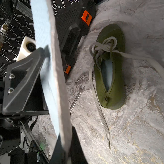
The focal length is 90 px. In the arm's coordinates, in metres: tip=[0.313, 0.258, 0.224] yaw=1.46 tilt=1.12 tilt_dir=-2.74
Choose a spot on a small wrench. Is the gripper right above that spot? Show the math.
Small wrench: pixel (77, 97)
Spot straight below the gripper: (129, 129)
Error right in the picture ≈ -0.164 m
Error up in the picture ≈ 0.105 m
Picture right, in the arm's axes = (cos(yaw), sin(yaw)) = (cos(1.46), sin(1.46)) = (0.111, 0.994)
Picture up, in the arm's axes = (-sin(yaw), cos(yaw)) = (-0.994, 0.111)
Move = error right × picture right + error up × picture up = -0.164 × (0.111, 0.994) + 0.105 × (-0.994, 0.111) = (-0.123, -0.151) m
New position = tip + move = (0.313, 0.258) + (-0.123, -0.151) = (0.190, 0.107) m
Distance to move = √((-0.123)² + (-0.151)²) = 0.195 m
Lined up (within 0.02 m)? 0.195 ≥ 0.02, so no
